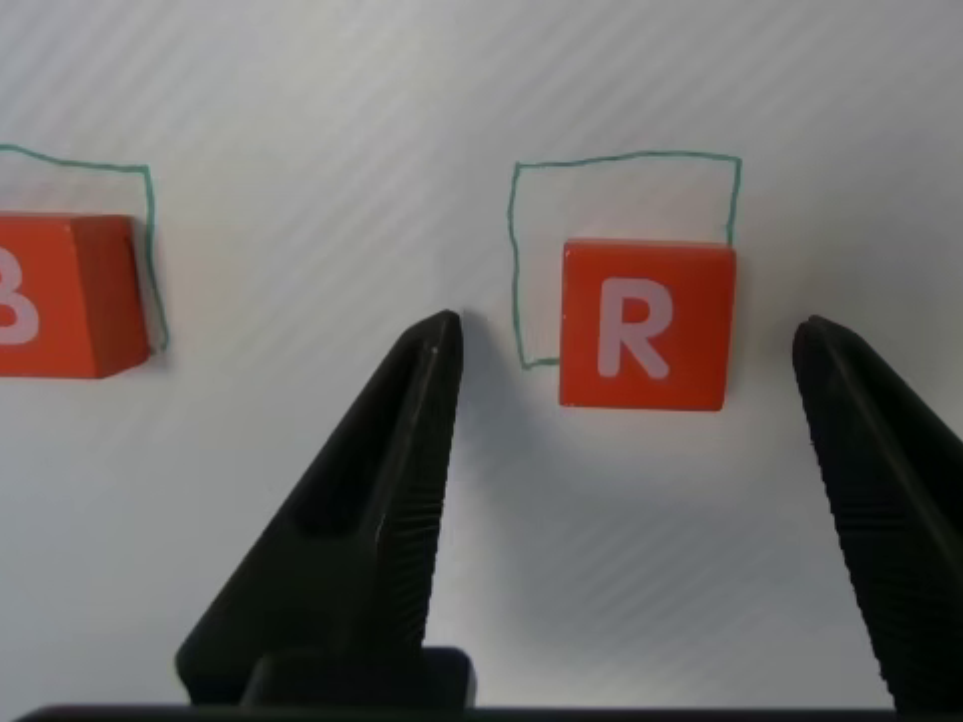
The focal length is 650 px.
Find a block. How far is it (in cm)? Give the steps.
Pixel: (43, 301)
Opposite edges: (45, 215), (45, 376)
Size in the image = 376 − 215 = 161 px
Physical size ≈ 2.9 cm
Distance = focal length × physical size / size in the image = 650 × 2.9 / 161 = 11.7 cm
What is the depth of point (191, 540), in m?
0.140
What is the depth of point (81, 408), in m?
0.133
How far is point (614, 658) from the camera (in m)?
0.145
